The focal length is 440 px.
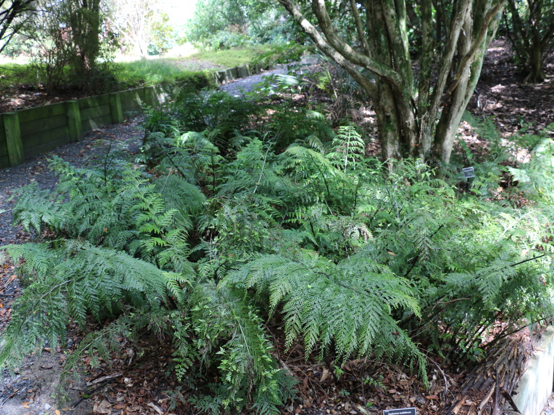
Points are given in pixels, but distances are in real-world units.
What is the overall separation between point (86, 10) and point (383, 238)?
800 centimetres

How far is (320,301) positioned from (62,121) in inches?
249

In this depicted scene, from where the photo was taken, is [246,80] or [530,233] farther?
[246,80]

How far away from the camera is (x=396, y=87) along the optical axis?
16.3ft

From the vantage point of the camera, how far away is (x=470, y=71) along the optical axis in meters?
5.21

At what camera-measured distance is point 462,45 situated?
496 cm

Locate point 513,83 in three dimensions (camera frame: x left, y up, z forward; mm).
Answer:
(-5238, 2742, 9801)

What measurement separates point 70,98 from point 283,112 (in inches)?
182

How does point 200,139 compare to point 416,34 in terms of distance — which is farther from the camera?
point 416,34

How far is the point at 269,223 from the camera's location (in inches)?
121

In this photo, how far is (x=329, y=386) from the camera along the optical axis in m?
2.75

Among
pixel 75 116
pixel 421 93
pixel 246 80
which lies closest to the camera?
pixel 421 93

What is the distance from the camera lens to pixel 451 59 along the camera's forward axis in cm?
507

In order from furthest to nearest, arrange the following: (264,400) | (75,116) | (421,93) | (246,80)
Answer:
(246,80)
(75,116)
(421,93)
(264,400)

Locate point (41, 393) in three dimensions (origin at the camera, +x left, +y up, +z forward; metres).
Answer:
(1.35, -1.07, 2.49)

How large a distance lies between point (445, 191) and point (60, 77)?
747 centimetres

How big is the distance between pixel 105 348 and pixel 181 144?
210 cm

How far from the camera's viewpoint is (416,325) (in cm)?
285

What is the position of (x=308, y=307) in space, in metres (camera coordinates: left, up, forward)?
(-0.14, -0.47, 2.04)

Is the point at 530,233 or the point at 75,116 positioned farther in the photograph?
the point at 75,116

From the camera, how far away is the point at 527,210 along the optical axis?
138 inches

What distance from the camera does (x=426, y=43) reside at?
16.9ft

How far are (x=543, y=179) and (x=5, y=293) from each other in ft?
16.5
